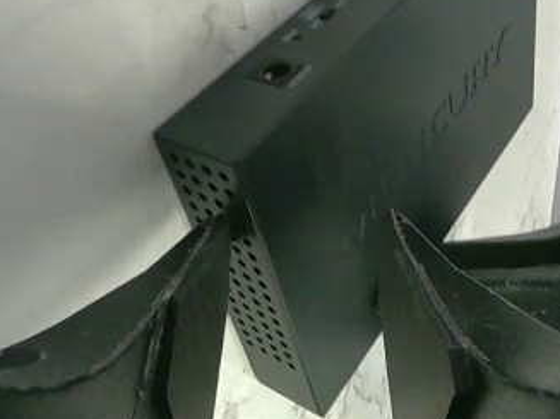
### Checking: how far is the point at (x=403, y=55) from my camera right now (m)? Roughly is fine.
0.17

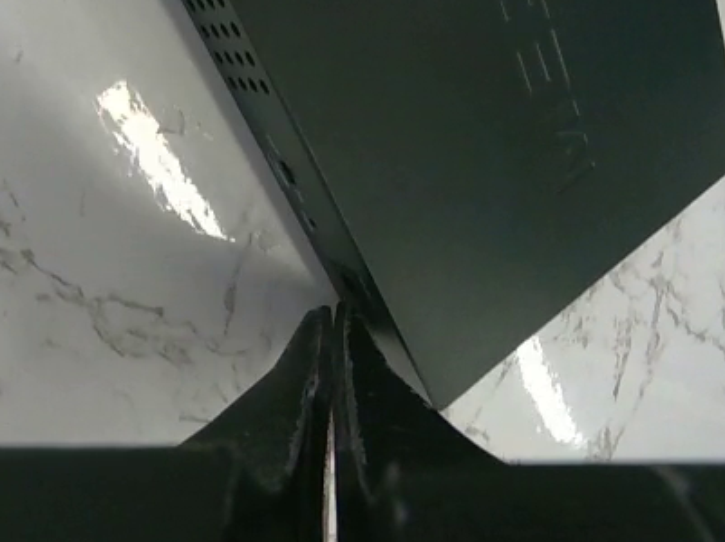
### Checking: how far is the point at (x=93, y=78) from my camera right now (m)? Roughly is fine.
0.12

